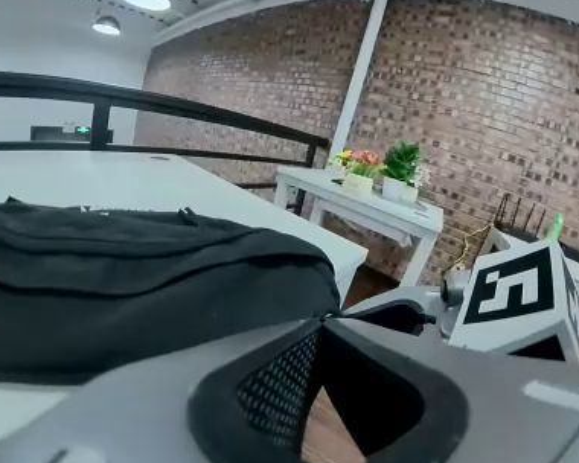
| the spot at pixel x=441, y=172 z-depth | 1.34 m |
| camera-to-spot at pixel x=235, y=3 distance | 2.20 m |
| the spot at pixel x=159, y=128 z-depth | 4.10 m |
| estimated depth of the spot at pixel x=203, y=20 | 2.78 m |
| the spot at pixel x=249, y=151 distance from viewpoint | 2.51 m |
| estimated 3D distance, the spot at pixel x=363, y=293 to the spot at pixel x=203, y=20 | 4.46 m |
